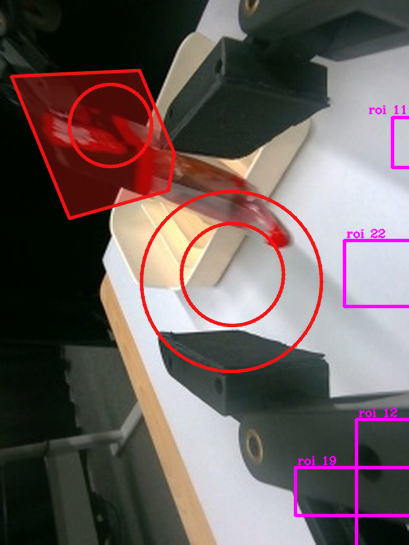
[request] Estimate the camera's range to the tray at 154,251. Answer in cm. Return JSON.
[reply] {"estimate_cm": 44.5}
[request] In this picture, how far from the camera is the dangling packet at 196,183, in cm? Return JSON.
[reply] {"estimate_cm": 17.6}
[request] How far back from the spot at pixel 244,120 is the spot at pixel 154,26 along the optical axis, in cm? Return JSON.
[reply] {"estimate_cm": 71.0}
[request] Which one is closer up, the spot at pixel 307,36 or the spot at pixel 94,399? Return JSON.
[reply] {"estimate": "spot at pixel 307,36"}
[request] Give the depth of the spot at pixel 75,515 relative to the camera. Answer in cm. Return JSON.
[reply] {"estimate_cm": 156.2}
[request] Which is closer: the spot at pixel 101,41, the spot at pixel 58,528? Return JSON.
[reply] {"estimate": "spot at pixel 101,41"}
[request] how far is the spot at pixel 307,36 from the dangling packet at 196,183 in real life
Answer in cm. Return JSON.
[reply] {"estimate_cm": 10.8}
